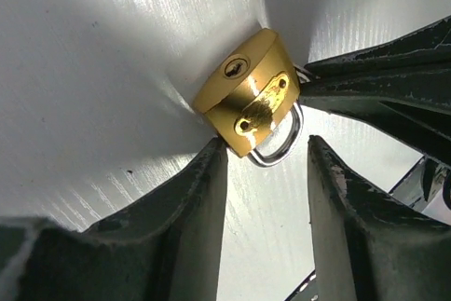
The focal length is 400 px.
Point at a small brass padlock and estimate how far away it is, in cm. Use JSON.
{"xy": [247, 96], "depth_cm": 13.2}
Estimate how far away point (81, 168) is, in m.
0.115
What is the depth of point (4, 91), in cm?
9.1
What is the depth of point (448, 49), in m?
0.116
